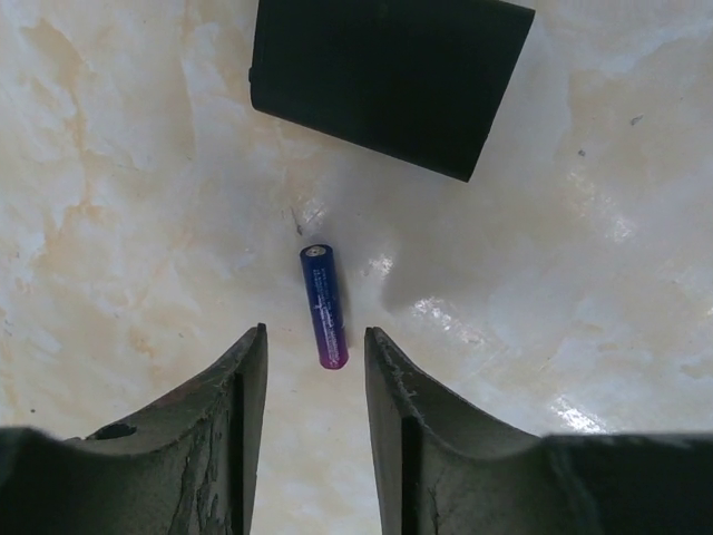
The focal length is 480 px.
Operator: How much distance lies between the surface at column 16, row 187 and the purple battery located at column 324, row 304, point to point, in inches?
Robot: 4.9 in
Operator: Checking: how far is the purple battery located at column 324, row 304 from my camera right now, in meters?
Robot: 0.154 m
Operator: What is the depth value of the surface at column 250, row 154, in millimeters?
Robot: 142 mm
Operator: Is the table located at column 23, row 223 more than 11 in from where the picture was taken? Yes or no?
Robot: No
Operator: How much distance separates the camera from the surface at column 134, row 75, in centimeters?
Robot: 13.8 cm
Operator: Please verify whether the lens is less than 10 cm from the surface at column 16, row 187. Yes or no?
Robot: No
